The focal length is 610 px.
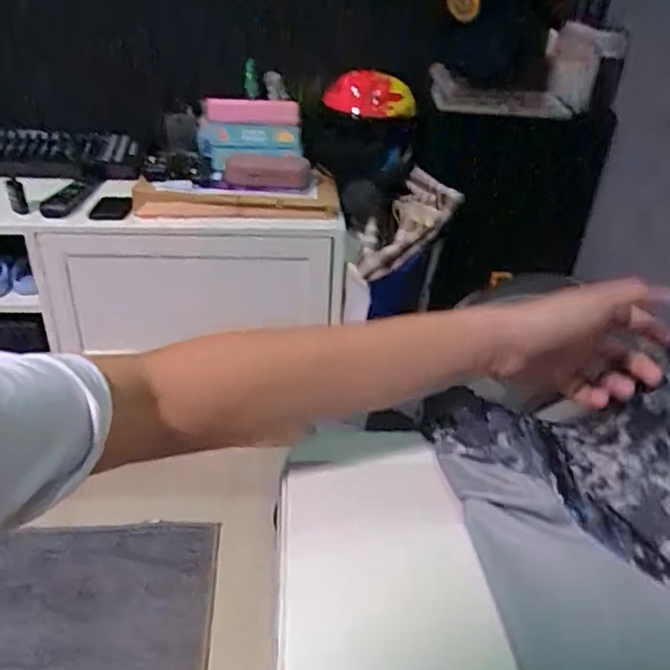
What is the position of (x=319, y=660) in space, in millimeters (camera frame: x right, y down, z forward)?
(-11, 218, 412)

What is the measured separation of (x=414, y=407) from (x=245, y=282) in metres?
0.69

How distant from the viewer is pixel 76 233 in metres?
1.11

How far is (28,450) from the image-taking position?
0.29 metres

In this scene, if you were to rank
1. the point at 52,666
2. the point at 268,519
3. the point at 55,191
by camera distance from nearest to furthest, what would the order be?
the point at 52,666
the point at 55,191
the point at 268,519

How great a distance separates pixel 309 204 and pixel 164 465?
0.71 m

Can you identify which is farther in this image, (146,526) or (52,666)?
(146,526)

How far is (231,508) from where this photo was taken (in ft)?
4.50

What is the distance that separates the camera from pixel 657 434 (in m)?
0.49

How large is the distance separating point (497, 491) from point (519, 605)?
0.08 meters

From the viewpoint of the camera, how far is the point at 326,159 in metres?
1.21

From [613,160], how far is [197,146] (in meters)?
0.82

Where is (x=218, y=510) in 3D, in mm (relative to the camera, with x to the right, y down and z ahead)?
(-262, 393, 1374)

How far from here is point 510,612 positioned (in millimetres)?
400

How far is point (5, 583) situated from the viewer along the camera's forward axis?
47.12 inches

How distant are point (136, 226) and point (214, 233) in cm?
14.2

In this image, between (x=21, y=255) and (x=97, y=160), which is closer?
(x=21, y=255)

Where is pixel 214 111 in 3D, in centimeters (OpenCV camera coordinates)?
(-24.8, -45.8, 126.0)

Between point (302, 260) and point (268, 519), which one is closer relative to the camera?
point (302, 260)

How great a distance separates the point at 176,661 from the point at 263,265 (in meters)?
0.72

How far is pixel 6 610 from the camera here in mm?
1152

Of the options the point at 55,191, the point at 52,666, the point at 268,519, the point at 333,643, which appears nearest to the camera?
the point at 333,643

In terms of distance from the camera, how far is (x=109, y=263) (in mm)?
1149
